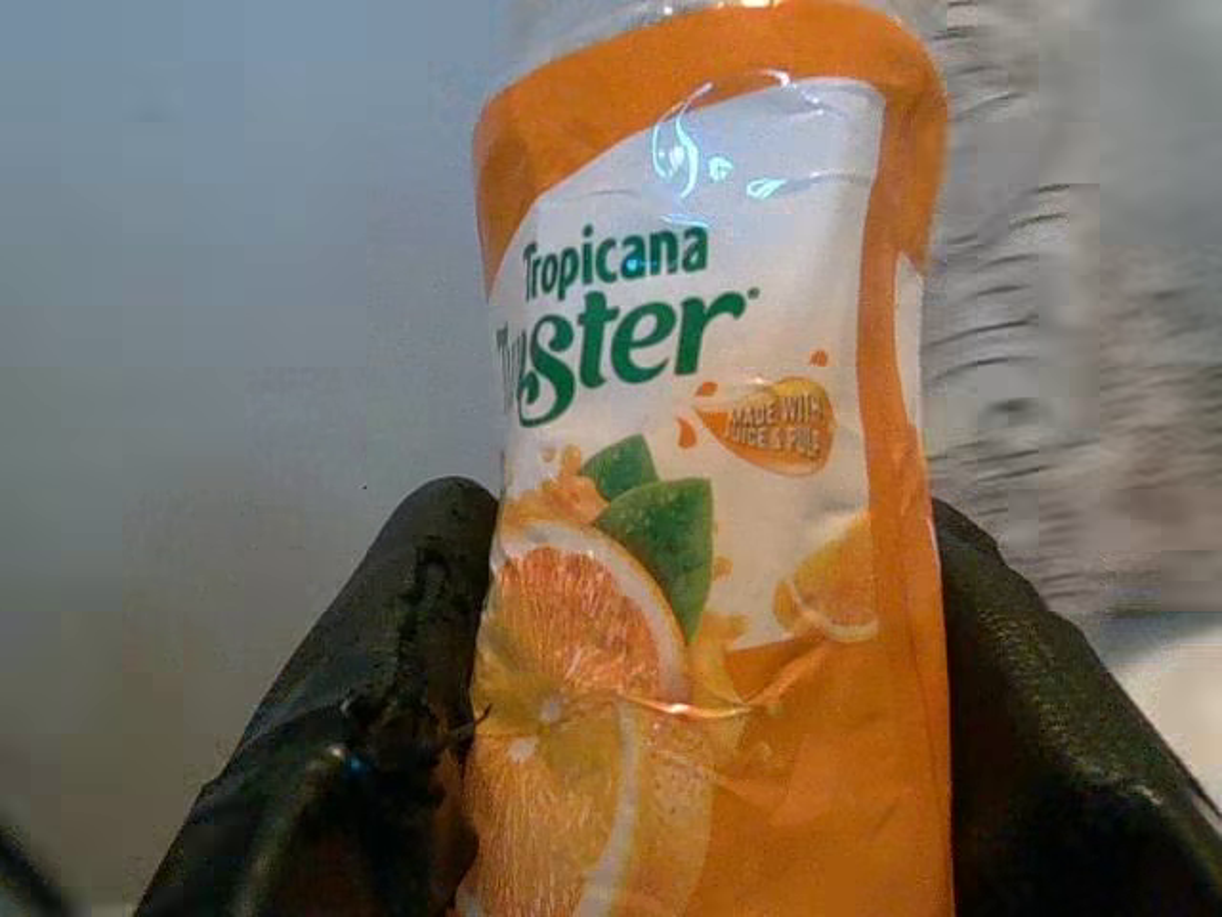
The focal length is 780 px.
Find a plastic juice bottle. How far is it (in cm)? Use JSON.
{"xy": [718, 480], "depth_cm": 6.5}
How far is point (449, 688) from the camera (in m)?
0.067
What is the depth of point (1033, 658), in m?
0.064
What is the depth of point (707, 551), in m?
0.065
